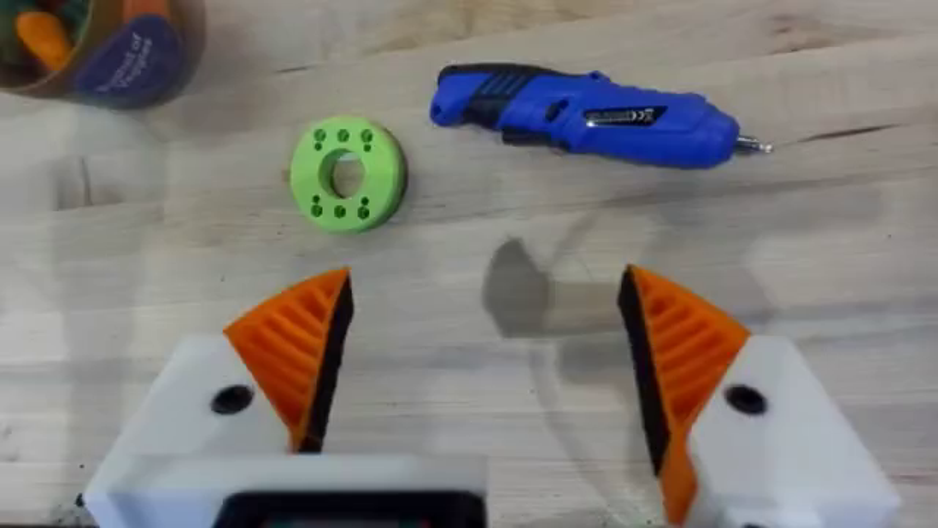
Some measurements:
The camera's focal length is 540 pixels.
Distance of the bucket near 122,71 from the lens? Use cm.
Somewhere near 39.9 centimeters.
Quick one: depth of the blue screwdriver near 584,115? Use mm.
Depth: 343 millimeters.
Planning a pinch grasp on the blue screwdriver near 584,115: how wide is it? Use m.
The blue screwdriver near 584,115: about 0.050 meters.
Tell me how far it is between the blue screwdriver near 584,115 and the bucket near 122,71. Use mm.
It comes to 340 millimeters.
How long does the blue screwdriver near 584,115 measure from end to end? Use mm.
Probably 201 millimeters.
